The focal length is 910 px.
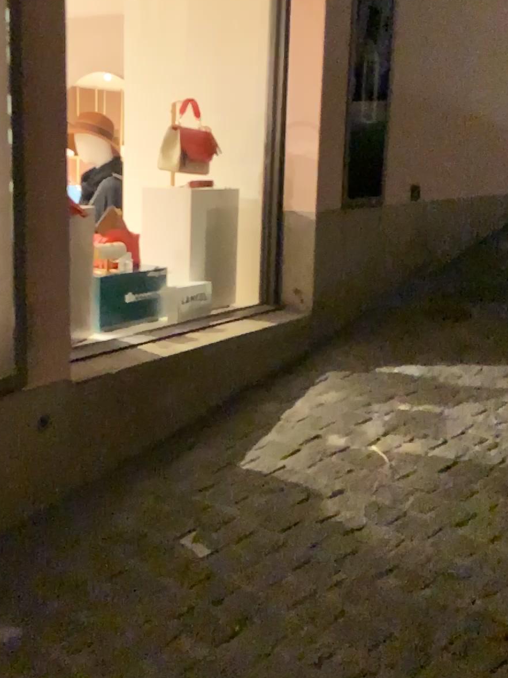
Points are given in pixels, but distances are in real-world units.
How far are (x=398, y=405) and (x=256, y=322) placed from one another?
62 centimetres

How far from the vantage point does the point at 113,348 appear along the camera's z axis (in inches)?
115

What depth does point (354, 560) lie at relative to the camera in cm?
226

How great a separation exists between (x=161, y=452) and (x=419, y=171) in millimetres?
2349

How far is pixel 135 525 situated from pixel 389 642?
0.78 metres

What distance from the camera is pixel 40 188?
2352 mm

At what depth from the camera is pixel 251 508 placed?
2514mm

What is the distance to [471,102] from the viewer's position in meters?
4.95

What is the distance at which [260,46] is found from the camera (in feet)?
12.2

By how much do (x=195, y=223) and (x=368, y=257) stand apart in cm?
93

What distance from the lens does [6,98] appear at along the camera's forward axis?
7.31 ft

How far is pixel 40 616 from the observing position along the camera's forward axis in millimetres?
2051

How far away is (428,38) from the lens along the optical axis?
446cm

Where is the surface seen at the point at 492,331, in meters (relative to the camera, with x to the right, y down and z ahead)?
(1.01, -0.03, 3.90)

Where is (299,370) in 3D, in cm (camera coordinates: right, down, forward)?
(18, 12, 356)

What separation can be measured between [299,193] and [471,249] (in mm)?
1640

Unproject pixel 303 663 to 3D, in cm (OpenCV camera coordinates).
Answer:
(10, 66, 189)
